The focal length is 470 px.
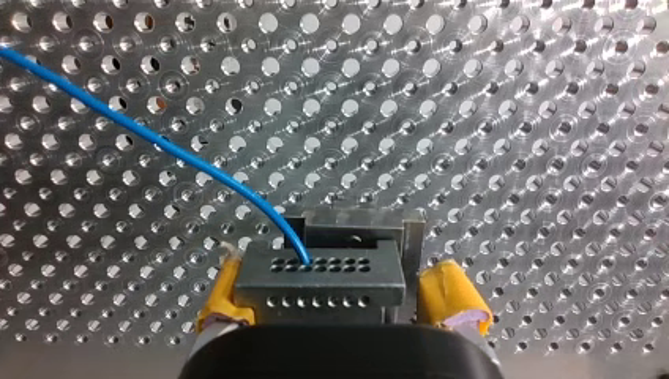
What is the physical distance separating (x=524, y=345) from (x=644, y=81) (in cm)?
16.8

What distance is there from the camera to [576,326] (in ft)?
0.965

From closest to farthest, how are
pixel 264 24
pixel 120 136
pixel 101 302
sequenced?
pixel 264 24 < pixel 120 136 < pixel 101 302

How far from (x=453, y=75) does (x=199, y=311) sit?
0.203 metres

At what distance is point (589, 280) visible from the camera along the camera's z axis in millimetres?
282

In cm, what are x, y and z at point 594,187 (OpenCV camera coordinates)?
(14.0, -0.9, 25.9)

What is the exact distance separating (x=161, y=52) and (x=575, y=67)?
0.204 meters

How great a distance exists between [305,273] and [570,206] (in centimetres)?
19.2

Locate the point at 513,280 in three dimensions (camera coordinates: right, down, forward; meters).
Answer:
(0.105, 0.046, 0.282)

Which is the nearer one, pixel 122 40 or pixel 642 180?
pixel 122 40

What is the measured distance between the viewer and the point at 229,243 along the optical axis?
27.7 centimetres

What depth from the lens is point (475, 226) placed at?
10.60 inches

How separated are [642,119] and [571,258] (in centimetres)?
8.4

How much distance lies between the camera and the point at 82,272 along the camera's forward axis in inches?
11.31

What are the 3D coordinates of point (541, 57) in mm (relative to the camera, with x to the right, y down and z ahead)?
(101, -71, 234)

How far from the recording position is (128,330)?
0.302 m

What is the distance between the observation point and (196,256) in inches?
11.09

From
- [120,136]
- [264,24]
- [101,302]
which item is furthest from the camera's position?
[101,302]

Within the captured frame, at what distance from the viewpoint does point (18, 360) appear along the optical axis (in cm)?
31.4

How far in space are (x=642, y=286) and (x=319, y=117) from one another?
215 millimetres

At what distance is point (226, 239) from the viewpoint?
0.276m

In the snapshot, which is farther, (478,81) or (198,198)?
(198,198)

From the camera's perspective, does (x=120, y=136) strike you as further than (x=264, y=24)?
Yes
